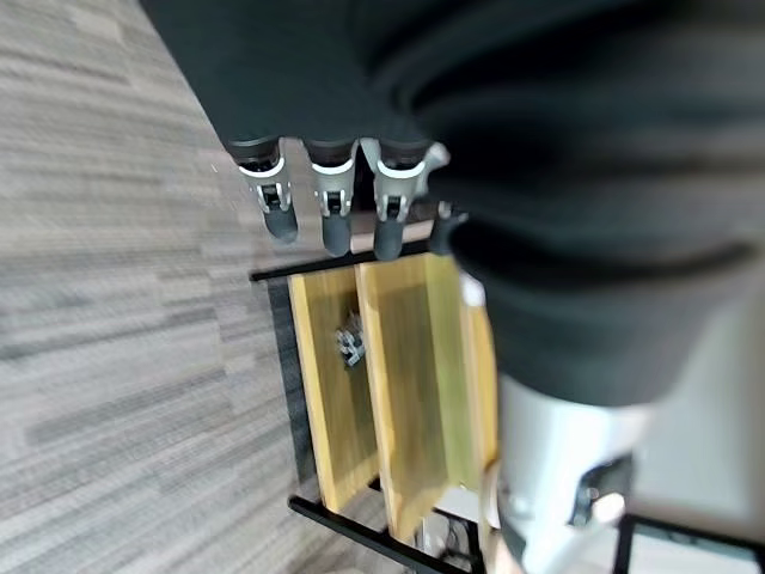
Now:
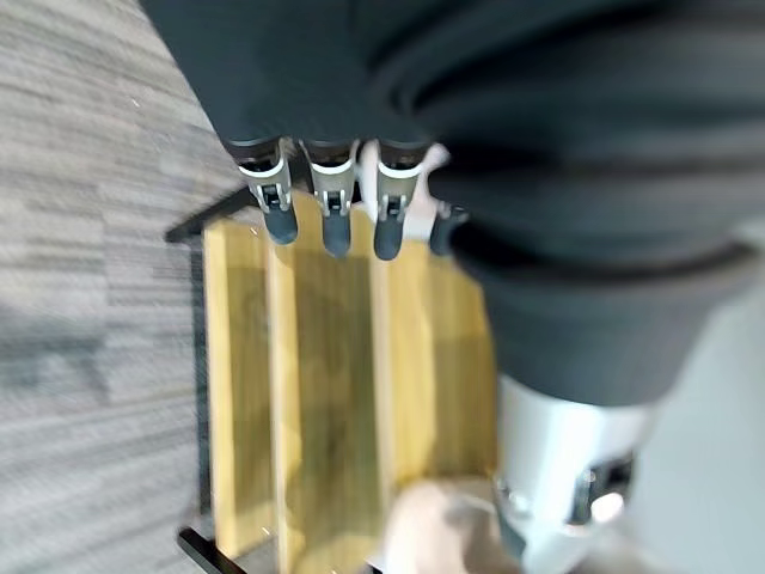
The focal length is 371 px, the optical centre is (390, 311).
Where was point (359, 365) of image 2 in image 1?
[420, 370]
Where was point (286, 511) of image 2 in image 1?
[390, 480]
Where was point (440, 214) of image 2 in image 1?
on the gripper
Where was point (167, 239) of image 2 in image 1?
[252, 280]
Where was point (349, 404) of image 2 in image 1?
[417, 400]
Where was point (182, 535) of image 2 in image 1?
[293, 501]
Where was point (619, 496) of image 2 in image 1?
on the gripper
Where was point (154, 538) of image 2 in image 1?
[275, 507]
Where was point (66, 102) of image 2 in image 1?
[166, 181]
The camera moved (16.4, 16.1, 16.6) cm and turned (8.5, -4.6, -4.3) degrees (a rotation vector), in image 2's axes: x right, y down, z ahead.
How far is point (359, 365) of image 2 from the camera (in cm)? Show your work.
Match in image 1: (420, 370)
Lens distortion: small
With the camera's turn undone = (420, 370) rotated by (-8.5, 4.6, 4.3) degrees = (445, 432)
Parallax in x = 445 - 359 = 86 px
Pixels from centre = 445 - 390 = 55 px
Depth = (focal length × move right - pixels from centre × move ahead) / parallax = (371 × 16.4 - 55 × 16.6) / 86 = (6084.4 - 913) / 86 = 5171.4 / 86 = 60.1 cm
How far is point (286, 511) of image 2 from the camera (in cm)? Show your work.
Match in image 1: (390, 480)
Lens distortion: small
With the camera's turn undone = (390, 480) rotated by (-8.5, 4.6, 4.3) degrees = (405, 553)
Parallax in x = 405 - 286 = 119 px
Pixels from centre = 405 - 390 = 15 px
Depth = (focal length × move right - pixels from centre × move ahead) / parallax = (371 × 16.4 - 15 × 16.6) / 119 = (6084.4 - 249) / 119 = 5835.4 / 119 = 49.0 cm
